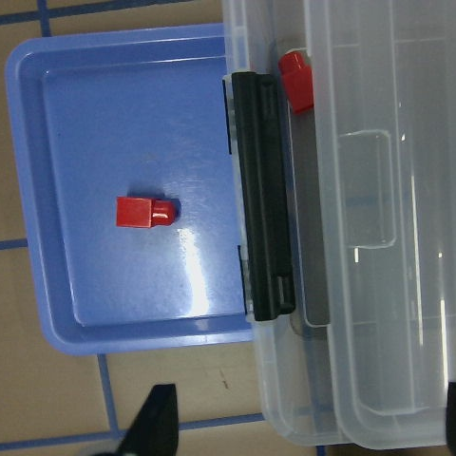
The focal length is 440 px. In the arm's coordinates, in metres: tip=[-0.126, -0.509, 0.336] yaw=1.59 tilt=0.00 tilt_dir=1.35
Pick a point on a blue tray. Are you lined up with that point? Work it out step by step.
Blue tray: pixel (118, 113)
Going straight down, the gripper lands at: (296, 281)
Error right in the picture ≈ -0.186 m
Error up in the picture ≈ 0.151 m
Picture right, in the arm's axes = (cos(yaw), sin(yaw)) = (cos(1.59), sin(1.59)) = (-0.019, 1.000)
Picture up, in the arm's axes = (-sin(yaw), cos(yaw)) = (-1.000, -0.019)
Move = error right · picture right + error up · picture up = -0.186 · (-0.019, 1.000) + 0.151 · (-1.000, -0.019) = (-0.147, -0.189) m
New position = tip + move = (-0.126, -0.509) + (-0.147, -0.189) = (-0.273, -0.698) m
Distance to move = √((-0.147)² + (-0.189)²) = 0.239 m
Lined up (within 0.02 m)? 0.239 ≥ 0.02, so no
